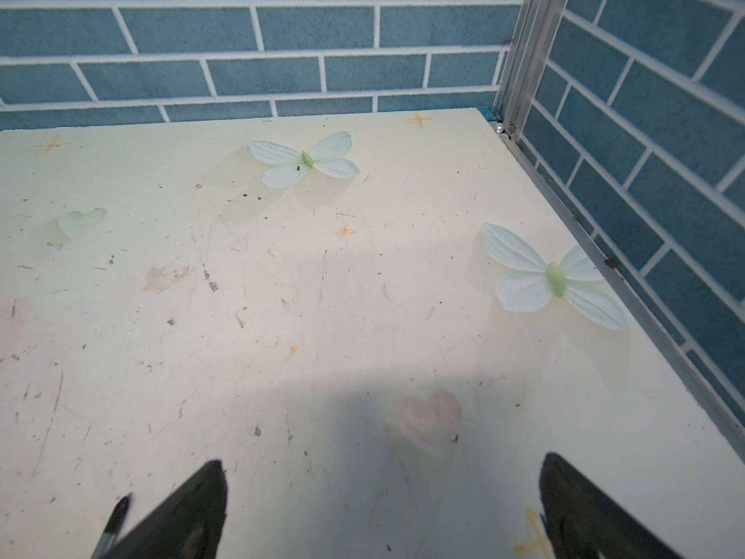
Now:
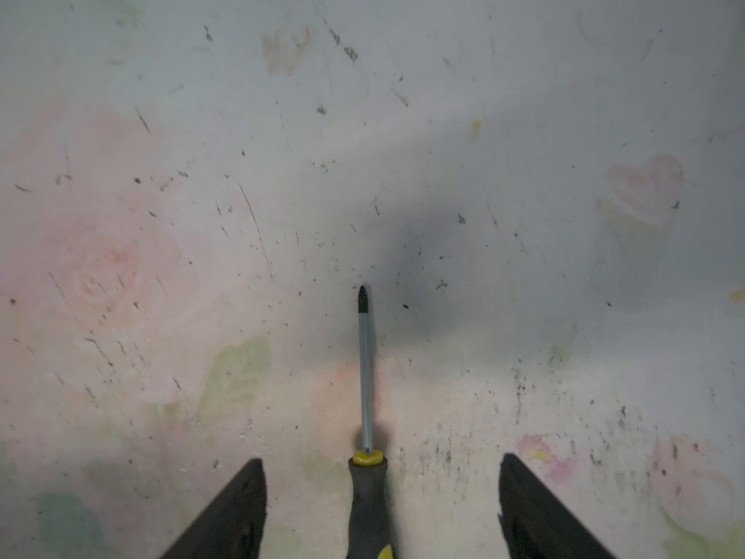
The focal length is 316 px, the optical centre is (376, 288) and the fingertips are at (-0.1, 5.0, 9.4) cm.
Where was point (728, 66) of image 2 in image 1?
[490, 331]
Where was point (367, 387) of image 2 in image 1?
out of view
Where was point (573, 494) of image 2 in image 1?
out of view
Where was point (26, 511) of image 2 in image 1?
out of view
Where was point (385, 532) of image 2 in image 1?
out of view
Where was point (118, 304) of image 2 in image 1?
out of view
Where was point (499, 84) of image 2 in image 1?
[319, 322]
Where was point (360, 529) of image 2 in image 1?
out of view
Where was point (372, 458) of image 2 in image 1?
out of view
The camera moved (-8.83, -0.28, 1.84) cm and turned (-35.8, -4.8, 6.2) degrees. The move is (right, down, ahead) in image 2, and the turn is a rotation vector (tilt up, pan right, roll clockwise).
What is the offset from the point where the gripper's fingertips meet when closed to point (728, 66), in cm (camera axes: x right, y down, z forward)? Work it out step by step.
Same point in image 1: (490, 331)
Lens distortion: small
Without the rotation = (490, 331) rotated by (35.8, 4.8, -6.2) degrees = (533, 99)
Disparity in x = 533 - 728 = -195 px
Pixels from centre = 533 - 376 = 157 px
Depth = (focal length * move right - pixels from centre * move ahead) / disparity = (316 * (-8.83) - 157 * 1.84) / (-195) = (-2790.28 - 288.88) / (-195) = -3079.16 / (-195) = 15.8 cm
Right of the camera: about 17.6 cm
Down from the camera: about -10.5 cm
Offset = (right, down, depth) - fingertips = (17.6, -10.5, 15.8) - (-0.1, 5.0, 9.4) = (17.7, -15.5, 6.4) cm
If I closed now, would that point be between the fingertips? no
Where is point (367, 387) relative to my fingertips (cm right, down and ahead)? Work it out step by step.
Same point in image 1: out of view, so can't triangulate
Depth by eye: about 15.9 cm
Right of the camera: about -0.4 cm
Down from the camera: about 4.6 cm
Offset = (right, down, depth) - fingertips = (-0.4, 4.6, 15.9) - (-0.1, 5.0, 9.4) = (-0.3, -0.4, 6.5) cm
If I closed now, would that point be between the fingertips? no
